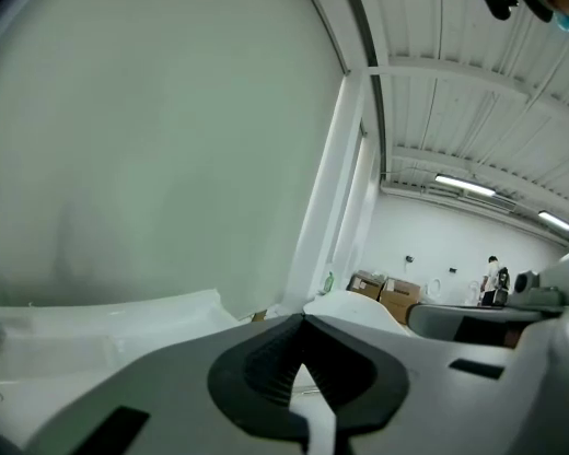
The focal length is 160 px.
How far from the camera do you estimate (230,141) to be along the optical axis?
0.576 m

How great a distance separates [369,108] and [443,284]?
13.910 ft

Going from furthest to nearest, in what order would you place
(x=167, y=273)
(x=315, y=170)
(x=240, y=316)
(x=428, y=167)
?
(x=428, y=167) → (x=315, y=170) → (x=240, y=316) → (x=167, y=273)

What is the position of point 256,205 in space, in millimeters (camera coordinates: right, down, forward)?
(-133, -107, 782)

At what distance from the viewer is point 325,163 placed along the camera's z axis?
120.2cm

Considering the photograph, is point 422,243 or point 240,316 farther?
point 422,243

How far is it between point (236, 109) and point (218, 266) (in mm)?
628

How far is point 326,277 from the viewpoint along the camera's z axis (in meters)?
1.878

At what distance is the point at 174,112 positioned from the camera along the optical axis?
15.27 inches

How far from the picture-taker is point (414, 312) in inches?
4.06

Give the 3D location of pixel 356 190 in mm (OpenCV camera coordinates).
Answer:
(946, -498, 2058)

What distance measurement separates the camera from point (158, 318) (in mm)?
291

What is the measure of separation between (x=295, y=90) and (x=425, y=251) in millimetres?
4393

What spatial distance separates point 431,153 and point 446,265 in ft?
9.100

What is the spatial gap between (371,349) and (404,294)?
2994mm

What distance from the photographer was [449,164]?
192.3 centimetres

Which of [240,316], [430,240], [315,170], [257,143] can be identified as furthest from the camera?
[430,240]

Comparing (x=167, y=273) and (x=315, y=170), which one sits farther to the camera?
(x=315, y=170)

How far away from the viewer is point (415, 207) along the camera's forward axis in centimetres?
343.4

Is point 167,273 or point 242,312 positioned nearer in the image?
point 167,273

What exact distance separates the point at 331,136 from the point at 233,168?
0.948 m

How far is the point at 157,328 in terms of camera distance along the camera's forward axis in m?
0.280

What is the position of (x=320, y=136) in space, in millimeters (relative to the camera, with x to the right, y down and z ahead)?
(250, -673, 1112)
